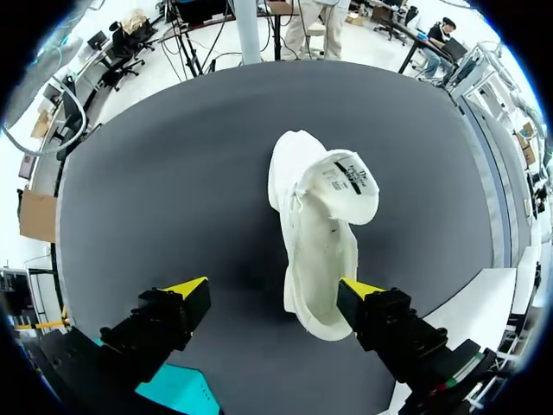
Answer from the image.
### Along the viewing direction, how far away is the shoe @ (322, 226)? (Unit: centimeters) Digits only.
18.5

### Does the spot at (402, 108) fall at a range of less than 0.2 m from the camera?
nope

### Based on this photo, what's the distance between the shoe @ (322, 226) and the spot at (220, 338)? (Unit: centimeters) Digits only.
25.3

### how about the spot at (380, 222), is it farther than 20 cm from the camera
yep

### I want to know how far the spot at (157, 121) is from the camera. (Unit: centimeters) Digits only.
33.2

